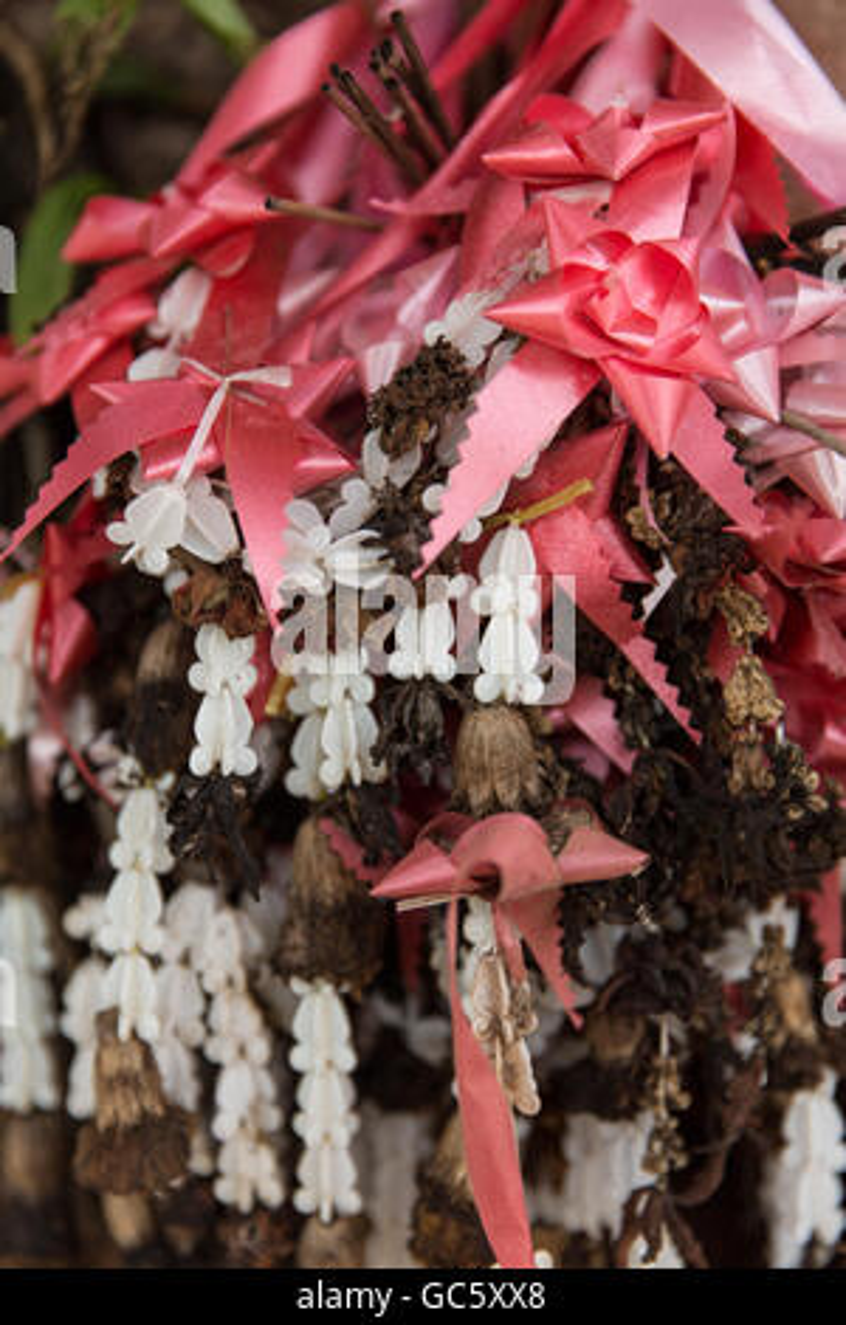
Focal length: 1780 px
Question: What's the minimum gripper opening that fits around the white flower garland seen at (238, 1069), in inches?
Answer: approx. 0.5 inches

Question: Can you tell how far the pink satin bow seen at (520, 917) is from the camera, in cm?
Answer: approx. 36.5 centimeters

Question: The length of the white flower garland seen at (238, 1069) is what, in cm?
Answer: approx. 7.1 centimeters

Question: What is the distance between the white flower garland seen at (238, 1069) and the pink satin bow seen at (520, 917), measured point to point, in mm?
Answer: approx. 96 millimeters

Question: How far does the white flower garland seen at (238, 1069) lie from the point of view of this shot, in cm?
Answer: approx. 42.1 centimeters

